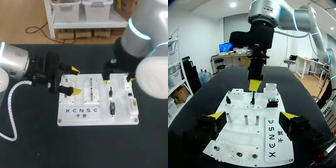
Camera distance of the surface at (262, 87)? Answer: 401 mm
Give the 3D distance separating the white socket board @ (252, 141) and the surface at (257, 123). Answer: 56 mm
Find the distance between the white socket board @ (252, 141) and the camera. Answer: 146 mm
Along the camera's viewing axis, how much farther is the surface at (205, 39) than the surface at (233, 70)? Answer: 1108 mm
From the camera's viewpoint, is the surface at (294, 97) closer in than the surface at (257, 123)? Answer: no
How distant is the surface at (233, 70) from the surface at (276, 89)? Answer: 490 mm
